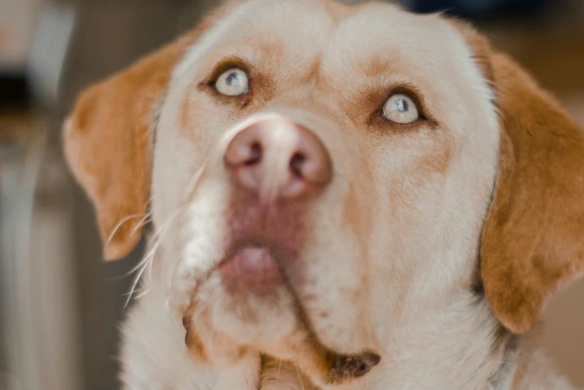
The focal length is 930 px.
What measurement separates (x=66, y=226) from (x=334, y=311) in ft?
12.8

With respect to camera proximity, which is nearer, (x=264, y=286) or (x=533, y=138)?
(x=264, y=286)

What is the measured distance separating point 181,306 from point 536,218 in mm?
420

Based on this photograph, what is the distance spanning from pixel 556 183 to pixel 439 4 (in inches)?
84.8

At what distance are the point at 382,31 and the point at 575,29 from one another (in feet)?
6.52

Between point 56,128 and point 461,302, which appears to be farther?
point 56,128

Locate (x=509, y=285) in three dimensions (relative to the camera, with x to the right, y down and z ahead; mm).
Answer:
(250, 104, 1060)

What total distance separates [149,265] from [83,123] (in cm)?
26

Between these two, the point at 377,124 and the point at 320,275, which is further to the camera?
the point at 377,124

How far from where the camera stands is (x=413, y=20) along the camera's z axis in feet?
3.78

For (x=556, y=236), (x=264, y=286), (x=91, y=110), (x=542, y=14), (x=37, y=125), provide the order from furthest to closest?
(x=542, y=14) → (x=37, y=125) → (x=91, y=110) → (x=556, y=236) → (x=264, y=286)

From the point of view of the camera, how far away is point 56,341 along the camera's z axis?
14.6 ft

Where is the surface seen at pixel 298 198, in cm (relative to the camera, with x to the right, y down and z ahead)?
(1, 0, 88)

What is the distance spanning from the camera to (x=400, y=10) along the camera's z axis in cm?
115

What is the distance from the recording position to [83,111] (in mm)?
1294

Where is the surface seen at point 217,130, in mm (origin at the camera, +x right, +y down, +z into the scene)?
(-90, -79, 1133)

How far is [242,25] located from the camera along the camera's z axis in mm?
1205

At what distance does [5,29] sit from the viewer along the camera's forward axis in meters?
4.40

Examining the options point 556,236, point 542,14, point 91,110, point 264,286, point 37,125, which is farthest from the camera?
point 542,14

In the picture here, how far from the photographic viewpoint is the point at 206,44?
1.24 m

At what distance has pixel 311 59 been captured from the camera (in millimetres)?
1136

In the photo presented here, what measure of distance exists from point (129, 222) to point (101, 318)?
4094mm

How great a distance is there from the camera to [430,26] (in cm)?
117
